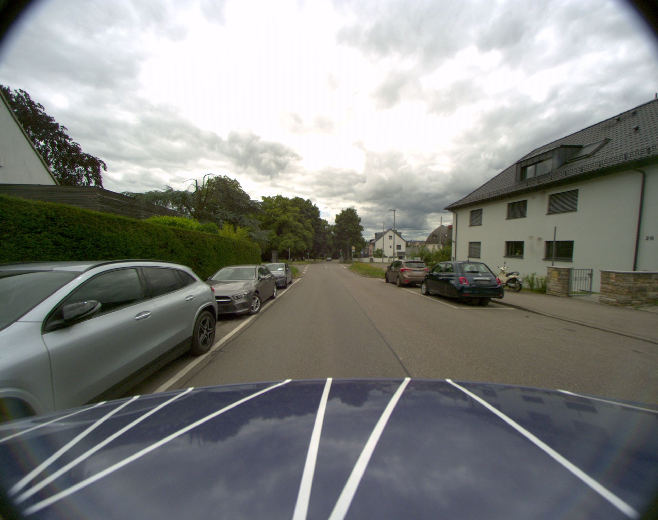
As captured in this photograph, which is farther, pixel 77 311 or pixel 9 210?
pixel 9 210

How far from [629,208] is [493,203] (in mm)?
7997

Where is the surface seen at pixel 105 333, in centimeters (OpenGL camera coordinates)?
(-221, -70, -227)

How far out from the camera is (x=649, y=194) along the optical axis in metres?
9.81

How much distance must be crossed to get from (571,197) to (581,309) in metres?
9.05

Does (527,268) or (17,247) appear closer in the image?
(17,247)

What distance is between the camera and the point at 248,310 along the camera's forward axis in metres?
6.15

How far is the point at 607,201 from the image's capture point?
11.2 metres

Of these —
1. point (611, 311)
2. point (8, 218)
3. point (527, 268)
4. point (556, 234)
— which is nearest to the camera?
point (8, 218)

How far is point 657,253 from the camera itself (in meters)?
9.61

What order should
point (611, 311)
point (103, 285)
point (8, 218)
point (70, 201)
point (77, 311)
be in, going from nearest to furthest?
point (103, 285)
point (77, 311)
point (8, 218)
point (611, 311)
point (70, 201)

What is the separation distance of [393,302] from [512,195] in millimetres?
13605

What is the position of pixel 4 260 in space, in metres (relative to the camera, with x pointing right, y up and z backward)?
(-5.55, 0.03, -3.94)

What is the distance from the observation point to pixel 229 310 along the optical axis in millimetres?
5821

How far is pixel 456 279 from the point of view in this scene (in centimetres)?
773

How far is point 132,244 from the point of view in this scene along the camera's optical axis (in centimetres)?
645

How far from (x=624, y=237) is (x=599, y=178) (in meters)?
3.04

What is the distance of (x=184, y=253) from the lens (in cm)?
879

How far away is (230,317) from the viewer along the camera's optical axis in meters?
5.86

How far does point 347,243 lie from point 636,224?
1814 inches

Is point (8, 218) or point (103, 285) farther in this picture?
point (8, 218)

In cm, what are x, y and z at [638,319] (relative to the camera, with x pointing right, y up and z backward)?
(841, -154, -630)

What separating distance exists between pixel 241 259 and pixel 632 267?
19.6 metres
